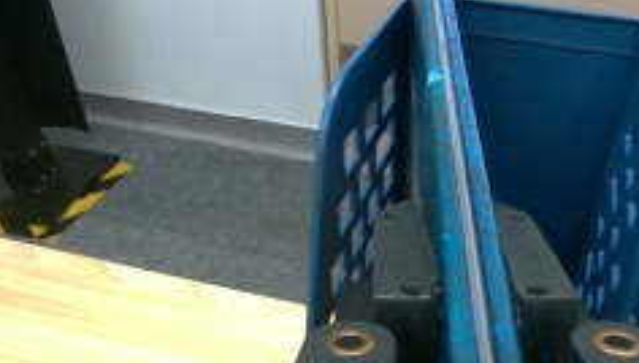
Tell me the distance from the viewpoint to the spot at pixel x=236, y=98. In m, please. Number only. Answer: 1.67
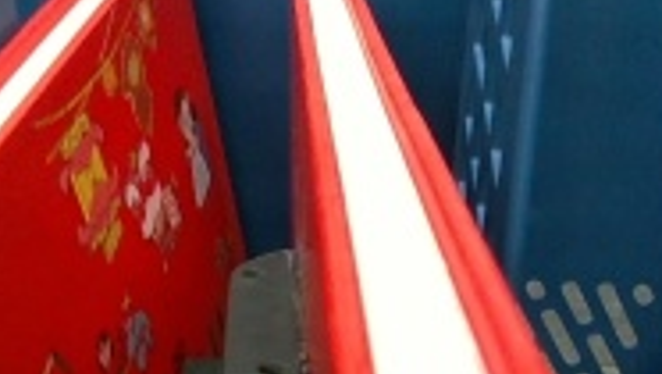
Tell me the distance from the viewpoint to the spot at pixel x=218, y=19. In m, please. Number only. Answer: 0.20
